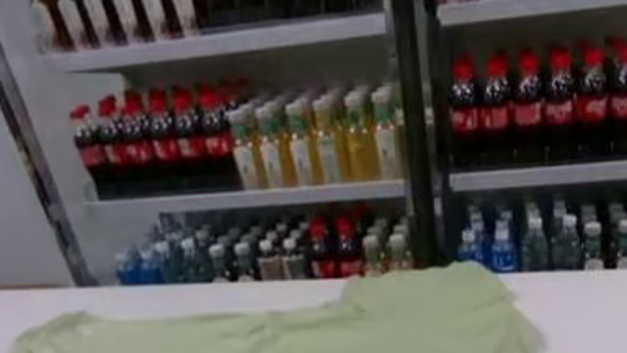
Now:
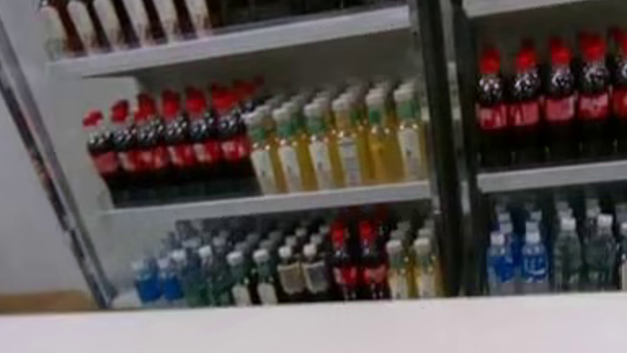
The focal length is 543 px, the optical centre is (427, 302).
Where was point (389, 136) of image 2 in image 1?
[366, 136]
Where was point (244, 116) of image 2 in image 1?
[227, 114]
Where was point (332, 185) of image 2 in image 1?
[311, 182]
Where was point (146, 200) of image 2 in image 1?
[130, 192]
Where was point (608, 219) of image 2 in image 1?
[572, 219]
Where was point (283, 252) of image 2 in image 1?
[263, 245]
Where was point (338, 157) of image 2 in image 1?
[318, 155]
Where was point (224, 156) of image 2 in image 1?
[208, 151]
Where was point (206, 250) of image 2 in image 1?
[188, 243]
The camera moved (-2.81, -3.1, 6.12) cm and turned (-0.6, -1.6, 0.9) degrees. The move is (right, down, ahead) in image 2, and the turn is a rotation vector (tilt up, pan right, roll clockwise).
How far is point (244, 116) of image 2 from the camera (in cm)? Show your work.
In image 1: (227, 114)
Lens distortion: small
Without the rotation = (227, 114) rotated by (0.6, 1.6, -0.9) degrees = (240, 113)
Parallax in x = 240 - 244 = -4 px, too small to triangulate
Estimated depth ≈ 125.3 cm
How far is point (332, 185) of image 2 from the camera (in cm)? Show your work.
In image 1: (311, 182)
Lens distortion: small
Without the rotation = (311, 182) rotated by (0.6, 1.6, -0.9) degrees = (325, 178)
Parallax in x = 325 - 332 = -7 px, too small to triangulate
Estimated depth ≈ 128.5 cm
